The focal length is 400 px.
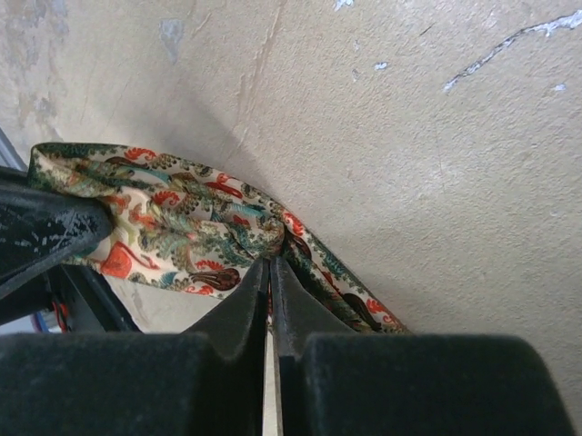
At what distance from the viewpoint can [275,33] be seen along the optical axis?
13.1 cm

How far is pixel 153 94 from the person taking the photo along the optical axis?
0.182 m

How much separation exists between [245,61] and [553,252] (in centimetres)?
11.2

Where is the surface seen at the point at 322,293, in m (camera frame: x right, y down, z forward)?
(0.011, 0.027, 0.139)

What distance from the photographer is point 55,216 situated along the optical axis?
0.124m

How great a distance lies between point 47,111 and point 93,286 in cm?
12.7

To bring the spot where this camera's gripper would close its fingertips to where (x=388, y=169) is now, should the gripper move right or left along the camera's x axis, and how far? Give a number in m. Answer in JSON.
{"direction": "right", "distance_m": 0.037}

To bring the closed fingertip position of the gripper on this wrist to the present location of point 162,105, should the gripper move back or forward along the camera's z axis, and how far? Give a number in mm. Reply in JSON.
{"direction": "forward", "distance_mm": 30}

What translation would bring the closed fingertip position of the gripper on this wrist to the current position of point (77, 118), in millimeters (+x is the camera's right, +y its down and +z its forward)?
(-124, -79, 89)

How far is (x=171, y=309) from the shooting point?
0.727 feet

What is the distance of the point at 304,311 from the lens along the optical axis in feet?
0.301

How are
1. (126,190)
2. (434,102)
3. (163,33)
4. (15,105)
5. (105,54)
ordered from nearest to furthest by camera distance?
(434,102), (126,190), (163,33), (105,54), (15,105)

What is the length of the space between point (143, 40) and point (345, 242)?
130mm

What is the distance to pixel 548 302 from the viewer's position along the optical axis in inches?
3.92

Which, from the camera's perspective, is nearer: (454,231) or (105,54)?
(454,231)

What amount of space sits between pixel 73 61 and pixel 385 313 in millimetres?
220

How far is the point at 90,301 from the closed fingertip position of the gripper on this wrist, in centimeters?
19.1

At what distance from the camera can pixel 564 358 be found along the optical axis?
0.100 metres

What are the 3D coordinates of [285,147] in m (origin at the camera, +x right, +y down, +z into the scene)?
(-0.002, -0.025, 0.140)

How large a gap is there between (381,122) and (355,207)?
0.091ft

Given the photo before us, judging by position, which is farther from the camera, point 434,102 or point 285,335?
point 434,102

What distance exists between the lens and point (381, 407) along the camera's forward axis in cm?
3.0

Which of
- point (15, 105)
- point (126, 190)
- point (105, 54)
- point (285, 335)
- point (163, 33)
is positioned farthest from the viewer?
point (15, 105)

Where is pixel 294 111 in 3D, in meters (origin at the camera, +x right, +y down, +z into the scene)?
(0.001, -0.036, 0.134)

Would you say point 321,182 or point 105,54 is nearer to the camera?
point 321,182

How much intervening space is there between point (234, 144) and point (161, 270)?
0.056 m

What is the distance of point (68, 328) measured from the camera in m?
0.313
